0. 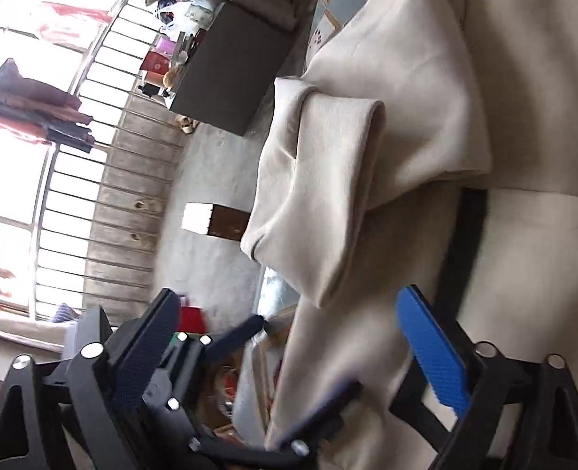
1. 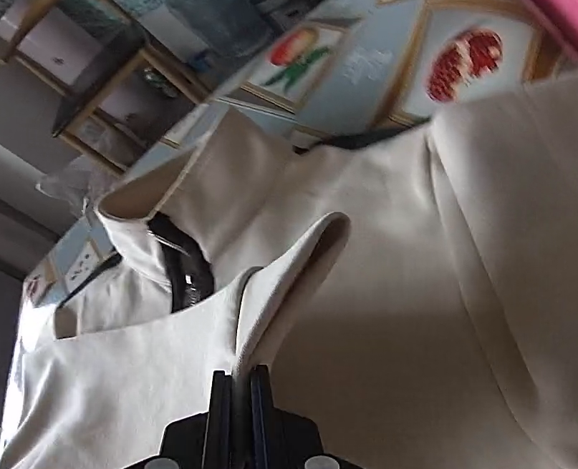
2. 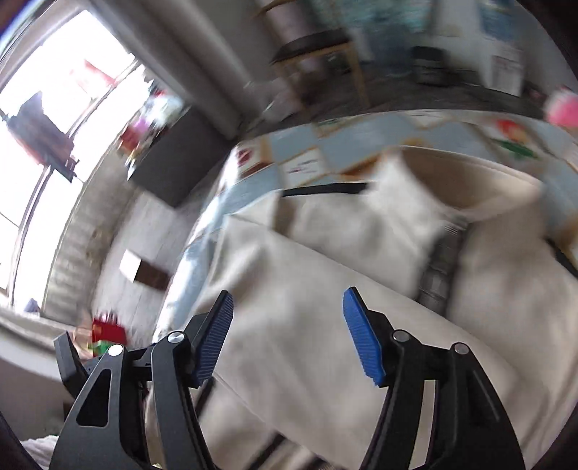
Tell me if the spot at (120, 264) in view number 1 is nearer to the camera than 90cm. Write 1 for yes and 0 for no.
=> 1
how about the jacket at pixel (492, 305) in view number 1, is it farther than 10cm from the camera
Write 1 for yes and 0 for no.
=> 1
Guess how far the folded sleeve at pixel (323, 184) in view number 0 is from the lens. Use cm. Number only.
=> 16.4
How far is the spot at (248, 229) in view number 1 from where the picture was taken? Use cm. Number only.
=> 30.7
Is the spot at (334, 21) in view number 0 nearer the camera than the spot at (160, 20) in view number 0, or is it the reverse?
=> spot at (334, 21) in view number 0
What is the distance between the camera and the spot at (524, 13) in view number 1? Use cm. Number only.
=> 23.5
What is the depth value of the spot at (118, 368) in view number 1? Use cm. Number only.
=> 32.1
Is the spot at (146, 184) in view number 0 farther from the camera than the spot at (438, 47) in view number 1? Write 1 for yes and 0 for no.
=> 1
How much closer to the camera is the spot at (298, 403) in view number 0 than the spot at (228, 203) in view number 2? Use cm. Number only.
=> 17.2
